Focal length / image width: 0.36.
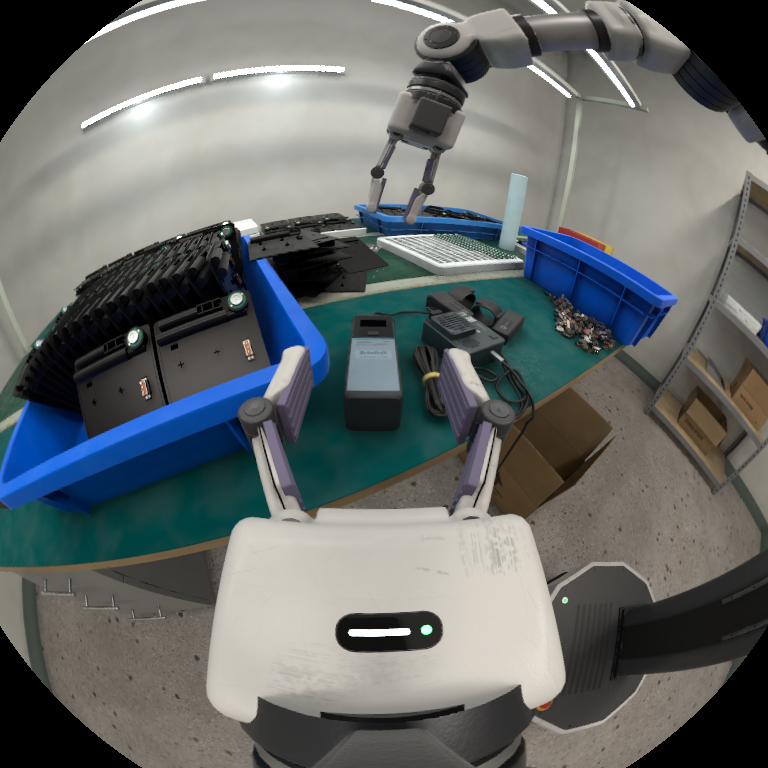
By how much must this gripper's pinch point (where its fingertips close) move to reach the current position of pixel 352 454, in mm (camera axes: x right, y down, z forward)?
(-25, 67, 104)

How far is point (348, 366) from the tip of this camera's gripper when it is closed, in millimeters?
123

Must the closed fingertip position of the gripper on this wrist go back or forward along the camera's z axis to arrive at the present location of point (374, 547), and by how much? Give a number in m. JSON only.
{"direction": "back", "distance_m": 0.088}

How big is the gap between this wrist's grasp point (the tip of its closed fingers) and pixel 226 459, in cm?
18.7

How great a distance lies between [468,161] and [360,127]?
2.506 feet

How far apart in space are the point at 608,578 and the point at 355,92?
2.207 meters

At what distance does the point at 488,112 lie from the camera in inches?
41.95

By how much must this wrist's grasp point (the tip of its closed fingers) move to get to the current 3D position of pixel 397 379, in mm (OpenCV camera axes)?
(16, 0, 105)

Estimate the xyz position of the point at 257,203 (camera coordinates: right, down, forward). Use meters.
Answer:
(-0.614, -0.876, 1.027)

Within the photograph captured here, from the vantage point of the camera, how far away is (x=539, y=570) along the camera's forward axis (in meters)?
0.042

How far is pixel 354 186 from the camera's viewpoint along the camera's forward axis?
1.185 meters

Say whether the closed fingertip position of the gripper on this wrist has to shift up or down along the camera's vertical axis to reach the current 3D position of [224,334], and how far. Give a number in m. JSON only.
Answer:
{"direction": "up", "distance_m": 0.046}

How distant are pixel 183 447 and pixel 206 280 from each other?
0.169m

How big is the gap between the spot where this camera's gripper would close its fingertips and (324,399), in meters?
0.165

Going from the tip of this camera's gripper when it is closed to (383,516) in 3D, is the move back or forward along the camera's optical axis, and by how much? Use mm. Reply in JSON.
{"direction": "back", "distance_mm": 77}

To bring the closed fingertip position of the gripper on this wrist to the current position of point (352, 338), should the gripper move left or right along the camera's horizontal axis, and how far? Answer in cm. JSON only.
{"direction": "left", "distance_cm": 3.0}

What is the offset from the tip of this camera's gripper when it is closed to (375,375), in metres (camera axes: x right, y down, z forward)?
(-0.004, -0.004, 0.108)

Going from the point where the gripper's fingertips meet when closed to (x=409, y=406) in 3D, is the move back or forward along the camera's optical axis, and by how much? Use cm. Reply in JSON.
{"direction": "forward", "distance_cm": 15.0}

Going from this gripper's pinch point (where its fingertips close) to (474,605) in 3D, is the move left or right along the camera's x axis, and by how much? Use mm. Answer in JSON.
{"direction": "right", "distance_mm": 21}

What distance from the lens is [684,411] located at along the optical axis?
1.039 m
